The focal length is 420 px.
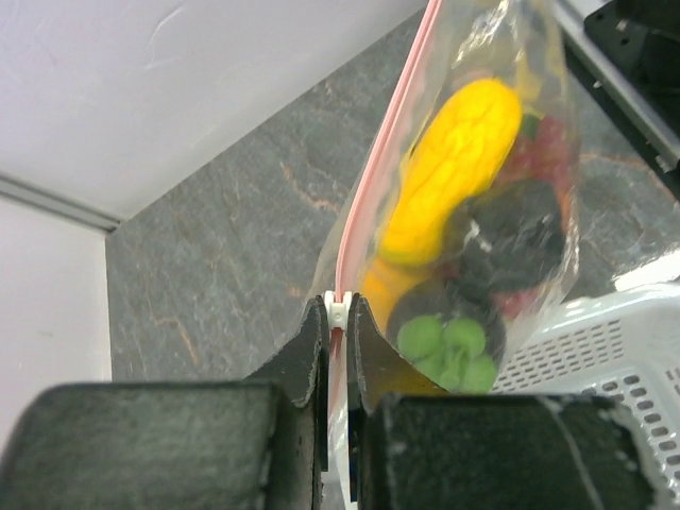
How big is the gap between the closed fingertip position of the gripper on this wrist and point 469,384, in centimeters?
9.3

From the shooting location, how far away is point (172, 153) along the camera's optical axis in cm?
66.3

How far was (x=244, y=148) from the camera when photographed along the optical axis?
0.609 m

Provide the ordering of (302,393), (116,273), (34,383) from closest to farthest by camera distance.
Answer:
(302,393) → (34,383) → (116,273)

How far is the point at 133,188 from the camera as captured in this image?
70.1 cm

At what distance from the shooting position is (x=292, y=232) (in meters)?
0.521

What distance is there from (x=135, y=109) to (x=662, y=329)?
64.2cm

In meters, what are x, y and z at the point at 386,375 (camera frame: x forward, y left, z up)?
(0.081, -0.008, -0.023)

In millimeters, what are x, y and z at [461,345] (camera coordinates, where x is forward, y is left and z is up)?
(204, -57, -44)

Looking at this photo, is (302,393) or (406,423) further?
(302,393)

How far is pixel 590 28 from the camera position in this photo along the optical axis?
408 millimetres

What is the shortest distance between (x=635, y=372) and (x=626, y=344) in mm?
40

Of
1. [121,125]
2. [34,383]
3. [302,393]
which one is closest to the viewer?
[302,393]

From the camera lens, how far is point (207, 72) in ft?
1.850

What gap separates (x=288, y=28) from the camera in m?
0.543

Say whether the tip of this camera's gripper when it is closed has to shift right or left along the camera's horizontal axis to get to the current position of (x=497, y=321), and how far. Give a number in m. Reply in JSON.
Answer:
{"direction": "right", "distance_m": 0.079}

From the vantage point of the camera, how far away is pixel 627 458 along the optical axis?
0.030 meters

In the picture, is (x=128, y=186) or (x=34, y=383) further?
(x=128, y=186)

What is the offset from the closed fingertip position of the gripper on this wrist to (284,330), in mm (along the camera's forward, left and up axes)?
(337, 71, -68)

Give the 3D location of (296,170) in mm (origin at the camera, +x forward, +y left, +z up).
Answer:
(548, 65, 113)

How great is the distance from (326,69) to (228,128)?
0.180m

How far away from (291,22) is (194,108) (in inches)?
7.37

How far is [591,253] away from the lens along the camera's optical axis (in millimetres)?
358

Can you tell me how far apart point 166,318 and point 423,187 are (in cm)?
48.5

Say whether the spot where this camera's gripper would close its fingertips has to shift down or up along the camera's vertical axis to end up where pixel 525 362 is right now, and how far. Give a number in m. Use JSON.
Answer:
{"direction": "down", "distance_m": 0.057}

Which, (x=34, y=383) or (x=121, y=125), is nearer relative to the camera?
(x=34, y=383)

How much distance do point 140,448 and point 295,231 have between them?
1.620ft
